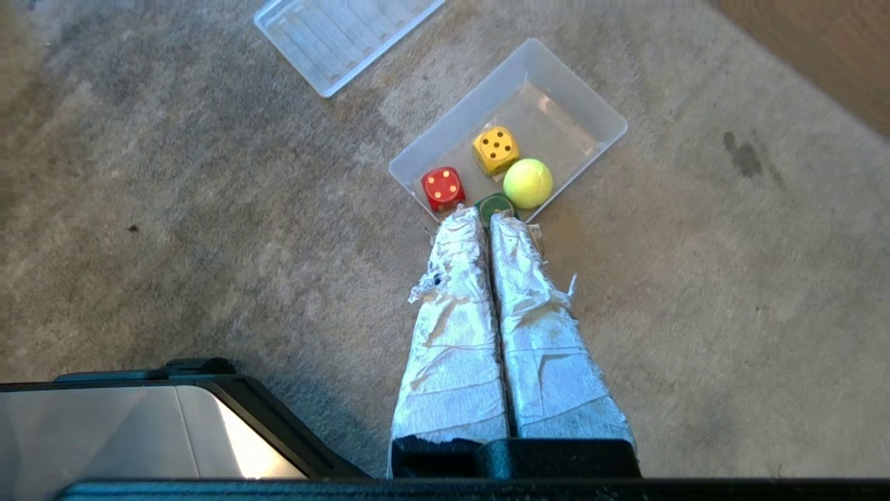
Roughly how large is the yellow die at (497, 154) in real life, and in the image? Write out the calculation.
Real span ≈ 5.9 cm
Edges: (486, 130), (505, 169)
Span in pixels = √((505 − 486)² + (169 − 130)²) = 43 px
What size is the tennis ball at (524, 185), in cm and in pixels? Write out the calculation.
Real span ≈ 6.4 cm
Edges: (510, 200), (545, 165)
Span in pixels = √((545 − 510)² + (200 − 165)²) = 49 px
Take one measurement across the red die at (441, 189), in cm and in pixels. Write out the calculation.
Real span ≈ 4.9 cm
Edges: (426, 195), (460, 182)
Span in pixels = √((460 − 426)² + (195 − 182)²) = 36 px
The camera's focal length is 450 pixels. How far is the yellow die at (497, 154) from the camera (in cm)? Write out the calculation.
Distance from the camera = focal length × real span ÷ span in pixels = 450 × 5.9 ÷ 43 = 61.7 cm
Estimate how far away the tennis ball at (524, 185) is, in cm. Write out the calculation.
Distance from the camera = focal length × real span ÷ span in pixels = 450 × 6.4 ÷ 49 = 58.8 cm
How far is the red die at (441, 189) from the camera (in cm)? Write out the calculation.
Distance from the camera = focal length × real span ÷ span in pixels = 450 × 4.9 ÷ 36 = 61.2 cm
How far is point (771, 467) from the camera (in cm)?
57.5
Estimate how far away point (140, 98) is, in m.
0.69
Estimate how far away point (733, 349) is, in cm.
59.9
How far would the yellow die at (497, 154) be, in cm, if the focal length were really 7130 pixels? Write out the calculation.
Distance from the camera = focal length × real span ÷ span in pixels = 7130 × 5.9 ÷ 43 = 978.3 cm
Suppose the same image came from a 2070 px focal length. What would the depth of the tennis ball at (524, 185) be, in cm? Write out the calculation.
Distance from the camera = focal length × real span ÷ span in pixels = 2070 × 6.4 ÷ 49 = 270.4 cm
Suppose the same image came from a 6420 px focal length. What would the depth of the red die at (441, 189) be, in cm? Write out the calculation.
Distance from the camera = focal length × real span ÷ span in pixels = 6420 × 4.9 ÷ 36 = 873.8 cm
